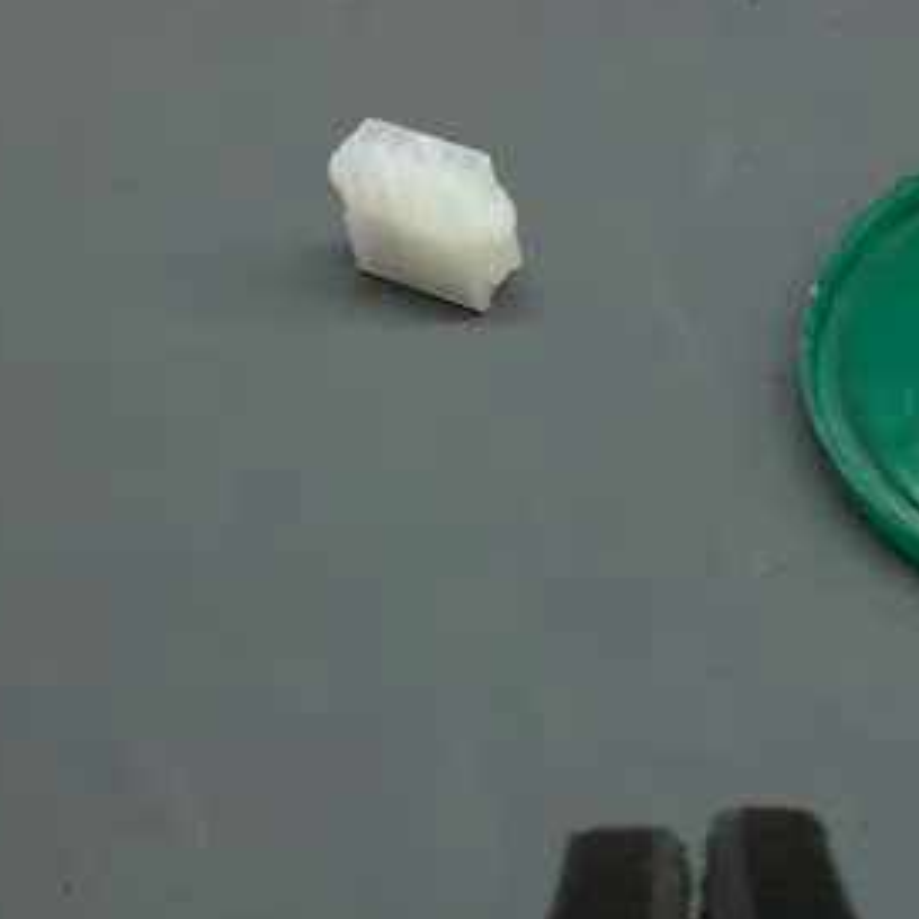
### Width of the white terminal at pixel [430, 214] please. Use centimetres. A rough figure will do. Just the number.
3

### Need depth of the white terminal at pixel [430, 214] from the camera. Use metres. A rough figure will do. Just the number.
0.30

